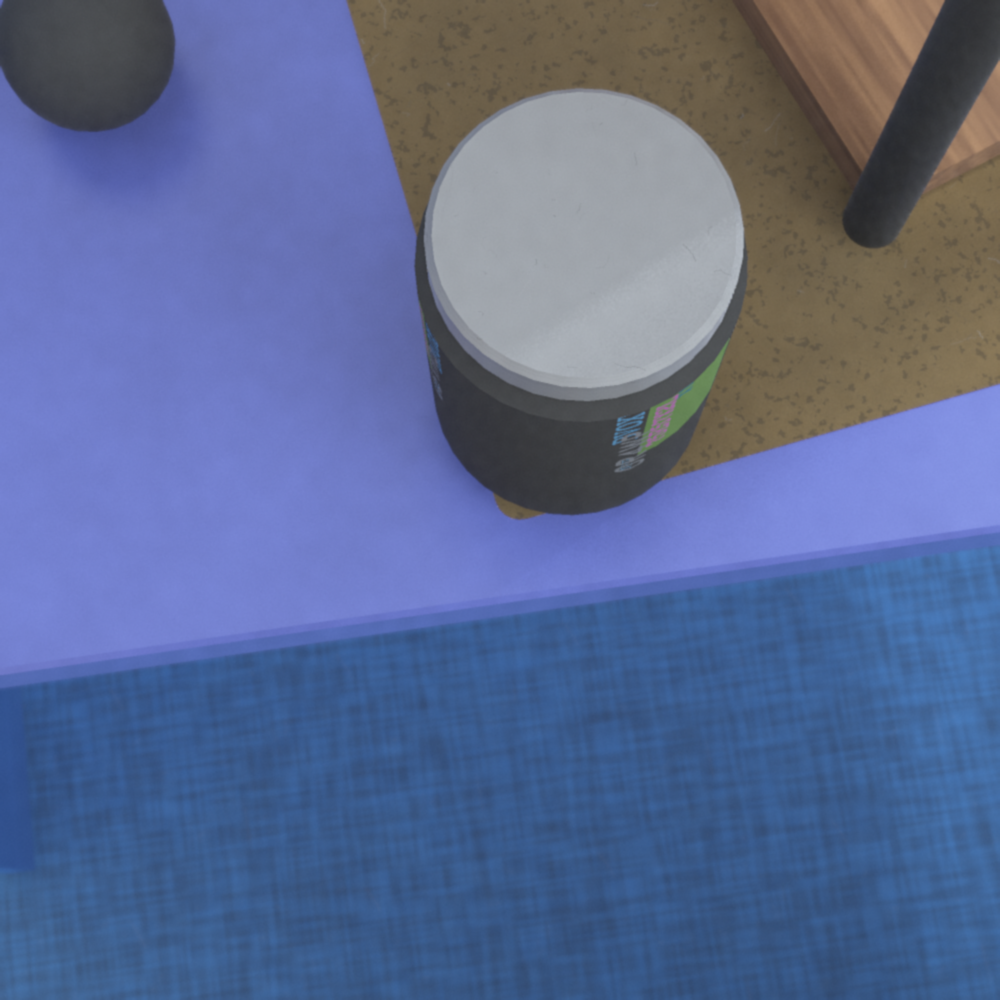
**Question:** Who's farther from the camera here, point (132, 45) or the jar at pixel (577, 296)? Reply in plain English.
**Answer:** Point (132, 45) is the more distant one.

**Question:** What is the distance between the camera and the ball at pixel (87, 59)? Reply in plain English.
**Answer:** 51.9cm from the camera.

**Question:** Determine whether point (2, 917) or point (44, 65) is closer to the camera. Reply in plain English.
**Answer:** Going with point (44, 65).

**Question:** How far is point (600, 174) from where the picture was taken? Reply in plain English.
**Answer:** I'd estimate 41.9cm.

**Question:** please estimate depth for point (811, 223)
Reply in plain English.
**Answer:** Looks like 55.7cm.

